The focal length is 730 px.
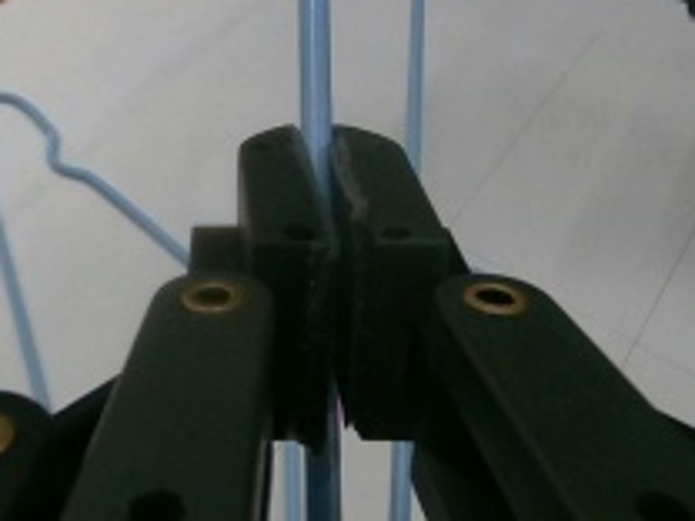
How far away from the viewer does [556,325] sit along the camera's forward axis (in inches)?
3.09

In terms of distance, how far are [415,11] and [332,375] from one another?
15.06 inches

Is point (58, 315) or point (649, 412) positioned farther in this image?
point (58, 315)

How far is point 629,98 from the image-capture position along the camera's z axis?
40.7 cm

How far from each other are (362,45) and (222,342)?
0.369 meters

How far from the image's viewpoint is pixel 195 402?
0.209 feet

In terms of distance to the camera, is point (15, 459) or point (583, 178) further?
point (583, 178)

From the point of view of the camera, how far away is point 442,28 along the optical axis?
0.432m

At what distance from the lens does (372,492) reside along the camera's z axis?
26.3cm

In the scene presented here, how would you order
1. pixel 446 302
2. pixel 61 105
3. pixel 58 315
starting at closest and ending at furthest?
pixel 446 302 < pixel 58 315 < pixel 61 105

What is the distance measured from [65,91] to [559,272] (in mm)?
264

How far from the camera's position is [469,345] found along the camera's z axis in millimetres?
74

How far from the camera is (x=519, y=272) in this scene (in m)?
0.330

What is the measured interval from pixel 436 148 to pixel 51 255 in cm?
19.3

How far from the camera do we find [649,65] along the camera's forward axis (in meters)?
0.425

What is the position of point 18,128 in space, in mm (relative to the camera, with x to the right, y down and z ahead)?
(-168, -67, 351)

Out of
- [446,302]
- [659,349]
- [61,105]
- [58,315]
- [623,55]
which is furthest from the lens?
[623,55]

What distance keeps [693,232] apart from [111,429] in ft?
1.129

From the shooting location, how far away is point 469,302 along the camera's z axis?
81mm

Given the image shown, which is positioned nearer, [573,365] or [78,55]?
[573,365]

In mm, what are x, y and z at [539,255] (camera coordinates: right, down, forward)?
(85, -2, 336)

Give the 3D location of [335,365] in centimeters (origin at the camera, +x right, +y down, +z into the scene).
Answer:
(-0.2, 1.4, 9.4)
